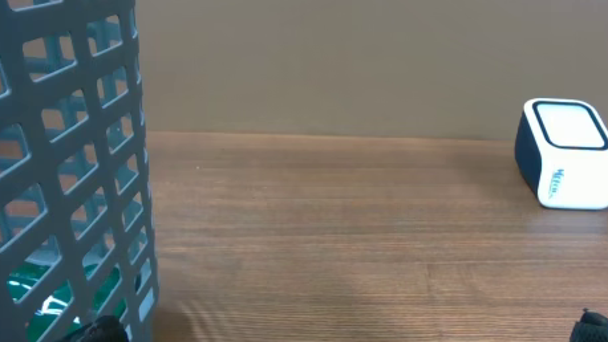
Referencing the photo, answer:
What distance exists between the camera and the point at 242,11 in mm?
567

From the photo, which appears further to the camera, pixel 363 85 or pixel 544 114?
pixel 363 85

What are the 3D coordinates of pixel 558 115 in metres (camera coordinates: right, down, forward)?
(0.296, -0.065, 0.472)

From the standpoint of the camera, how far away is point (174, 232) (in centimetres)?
43.2

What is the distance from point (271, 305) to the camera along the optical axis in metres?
0.34

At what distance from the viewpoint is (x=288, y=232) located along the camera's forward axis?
428 mm

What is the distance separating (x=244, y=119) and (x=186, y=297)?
335mm

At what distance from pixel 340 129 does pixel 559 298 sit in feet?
1.24

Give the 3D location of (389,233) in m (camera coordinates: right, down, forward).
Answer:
(0.085, 0.063, 0.419)

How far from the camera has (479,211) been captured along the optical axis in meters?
0.45

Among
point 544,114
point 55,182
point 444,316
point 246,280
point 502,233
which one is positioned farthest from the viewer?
point 544,114

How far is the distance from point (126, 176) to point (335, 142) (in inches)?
14.70

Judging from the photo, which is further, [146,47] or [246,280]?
[146,47]

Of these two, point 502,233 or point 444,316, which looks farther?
point 502,233

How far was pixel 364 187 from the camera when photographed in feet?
1.64

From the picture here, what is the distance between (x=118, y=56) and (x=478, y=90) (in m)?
0.49

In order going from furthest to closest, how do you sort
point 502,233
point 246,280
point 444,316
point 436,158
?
point 436,158
point 502,233
point 246,280
point 444,316

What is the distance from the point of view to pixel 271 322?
326mm

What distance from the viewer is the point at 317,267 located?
38.0 centimetres

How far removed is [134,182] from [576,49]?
1.856 ft

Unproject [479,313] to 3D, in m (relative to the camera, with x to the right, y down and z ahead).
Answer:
(0.139, 0.113, 0.322)

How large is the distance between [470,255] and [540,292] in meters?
0.07

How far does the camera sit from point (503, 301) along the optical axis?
1.085 feet
